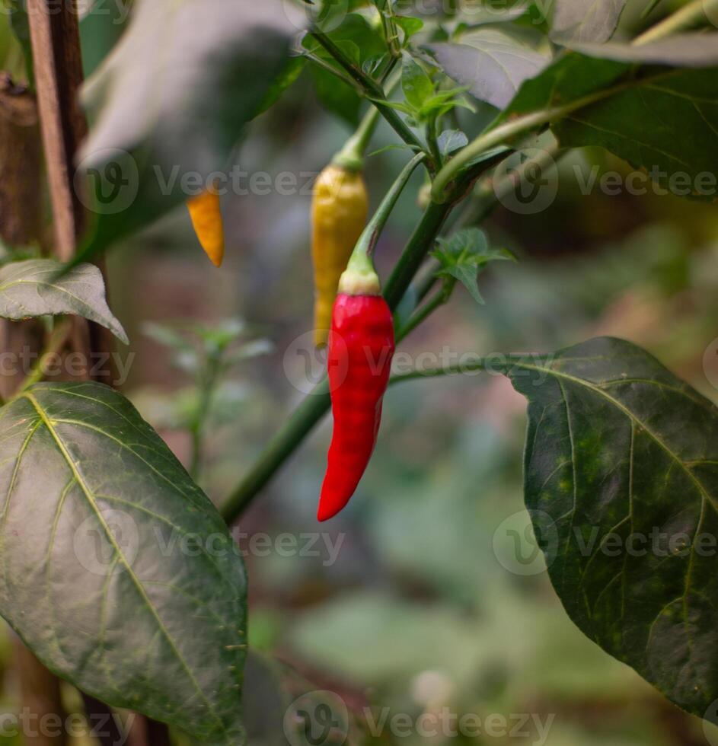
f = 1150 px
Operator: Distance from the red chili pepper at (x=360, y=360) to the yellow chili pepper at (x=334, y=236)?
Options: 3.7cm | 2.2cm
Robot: 3.7cm
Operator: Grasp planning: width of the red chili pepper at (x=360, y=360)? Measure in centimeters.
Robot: 1.0cm
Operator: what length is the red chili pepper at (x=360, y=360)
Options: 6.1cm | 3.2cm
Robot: 6.1cm
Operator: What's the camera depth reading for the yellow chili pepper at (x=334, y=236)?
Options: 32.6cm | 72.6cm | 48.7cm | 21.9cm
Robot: 21.9cm
